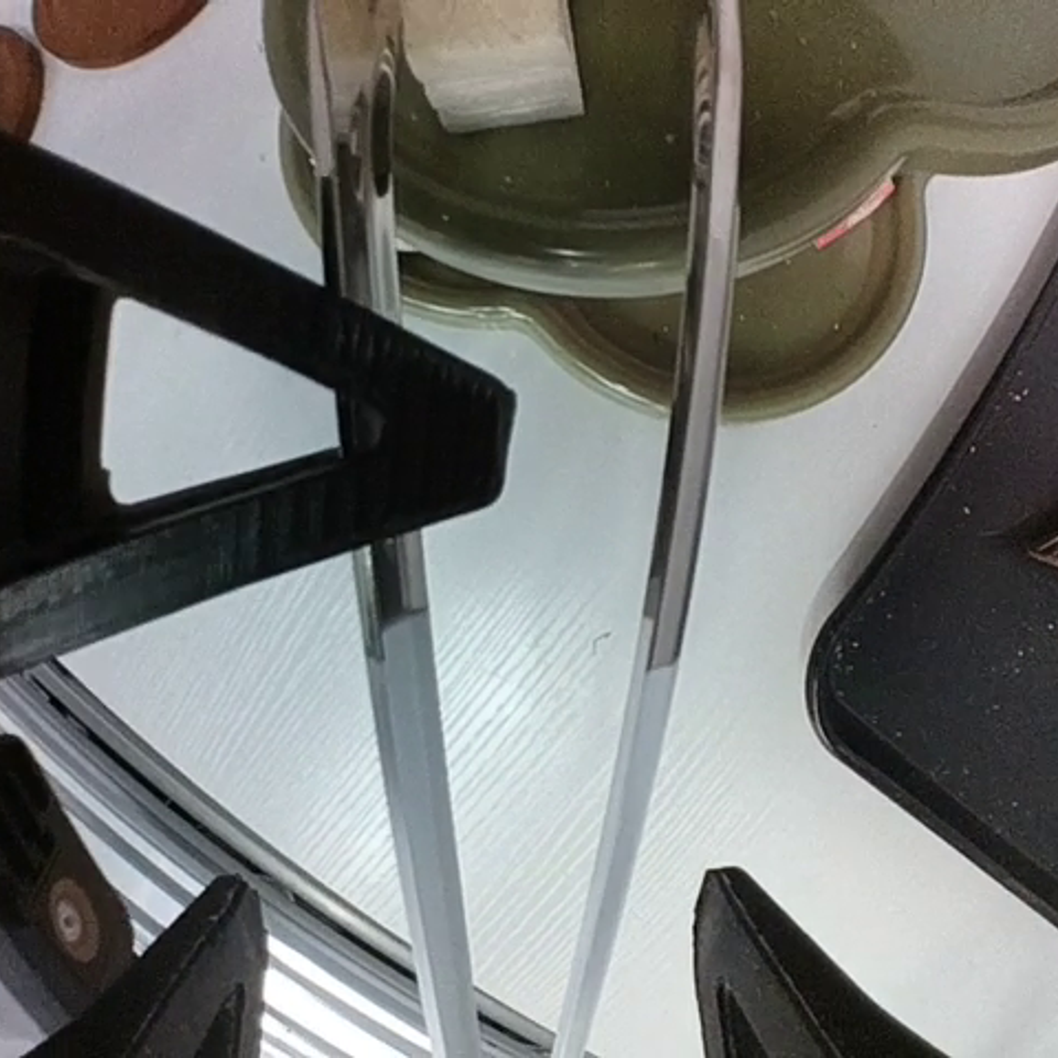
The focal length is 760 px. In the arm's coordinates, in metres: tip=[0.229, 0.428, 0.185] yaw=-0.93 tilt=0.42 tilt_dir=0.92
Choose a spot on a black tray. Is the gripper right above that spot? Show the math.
Black tray: at (1008, 695)
Where the gripper would land: (542, 640)
Error right in the image ≈ 0.196 m
Error up in the image ≈ -0.029 m
Image right, in the arm's axes = (cos(yaw), sin(yaw)) = (cos(-0.93), sin(-0.93)) = (0.598, -0.802)
Image up, in the arm's axes = (-sin(yaw), cos(yaw)) = (0.802, 0.598)
Move = error right × image right + error up × image up = 0.196 × (0.598, -0.802) + (-0.029) × (0.802, 0.598) = (0.094, -0.175) m
Goal = tip + move = (0.229, 0.428) + (0.094, -0.175) = (0.323, 0.253) m
Length of the move = √(0.094² + (-0.175)²) = 0.199 m
Lined up (within 0.02 m)? 0.199 ≥ 0.02, so no
